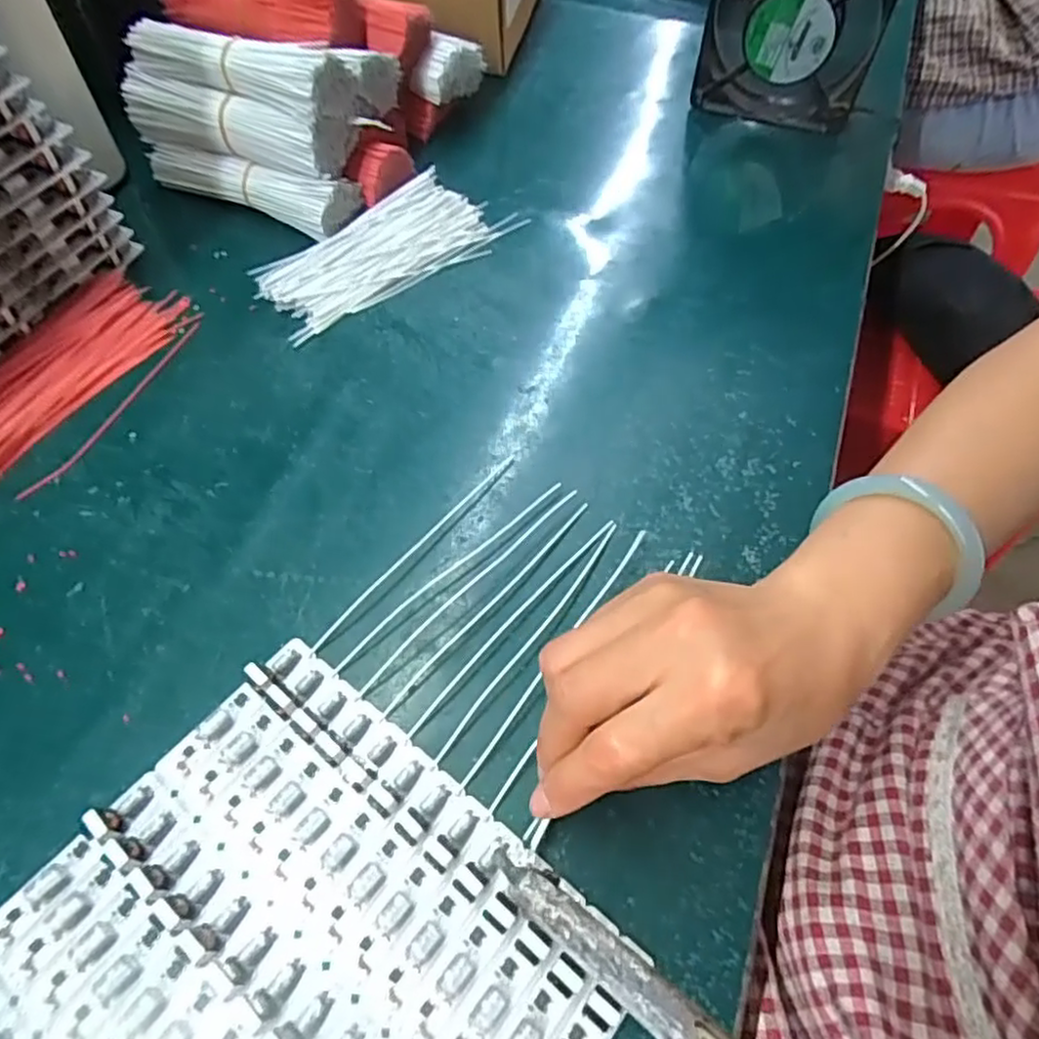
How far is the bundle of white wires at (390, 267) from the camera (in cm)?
44.8
